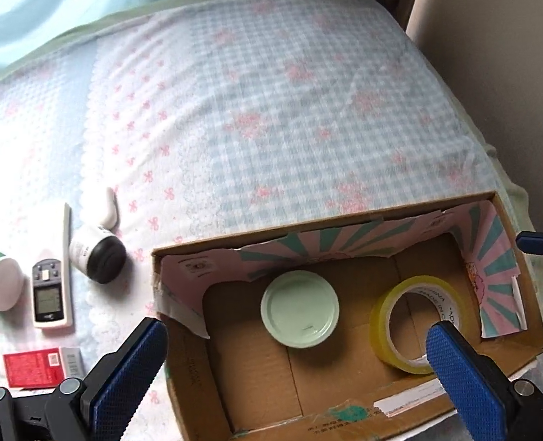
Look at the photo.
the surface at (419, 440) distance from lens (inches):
9.3
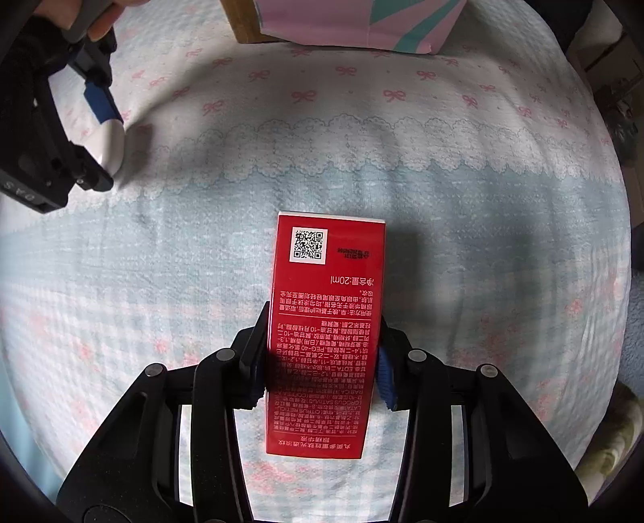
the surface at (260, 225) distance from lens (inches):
4.8
